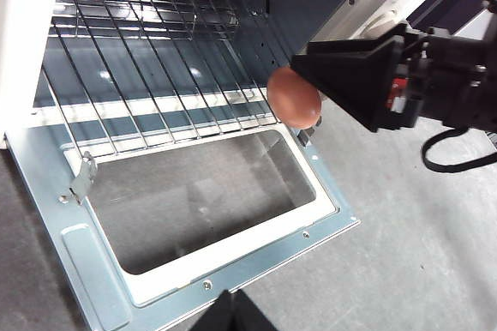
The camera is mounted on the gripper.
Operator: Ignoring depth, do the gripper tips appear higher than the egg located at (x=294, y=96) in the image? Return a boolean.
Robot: false
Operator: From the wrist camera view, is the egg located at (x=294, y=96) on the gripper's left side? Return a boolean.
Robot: false
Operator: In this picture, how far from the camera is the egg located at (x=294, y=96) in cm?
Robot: 31.7 centimeters
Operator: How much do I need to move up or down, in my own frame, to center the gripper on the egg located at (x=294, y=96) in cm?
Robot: up: 4.4 centimeters
